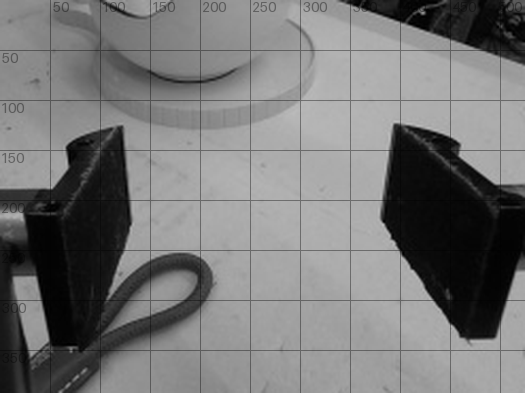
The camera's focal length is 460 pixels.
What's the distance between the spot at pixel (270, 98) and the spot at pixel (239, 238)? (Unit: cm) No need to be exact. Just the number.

11

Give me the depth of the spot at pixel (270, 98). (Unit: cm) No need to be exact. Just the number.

30

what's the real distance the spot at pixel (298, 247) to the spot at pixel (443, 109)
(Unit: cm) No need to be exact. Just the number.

16

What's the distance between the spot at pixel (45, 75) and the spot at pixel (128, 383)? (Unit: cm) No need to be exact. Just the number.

25

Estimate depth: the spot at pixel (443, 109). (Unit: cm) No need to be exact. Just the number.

33

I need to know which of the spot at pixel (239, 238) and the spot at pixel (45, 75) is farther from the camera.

spot at pixel (45, 75)

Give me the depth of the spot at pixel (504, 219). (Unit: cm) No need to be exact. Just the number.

8

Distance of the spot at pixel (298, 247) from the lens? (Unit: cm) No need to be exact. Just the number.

23

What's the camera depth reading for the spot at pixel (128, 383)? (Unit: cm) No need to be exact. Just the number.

18

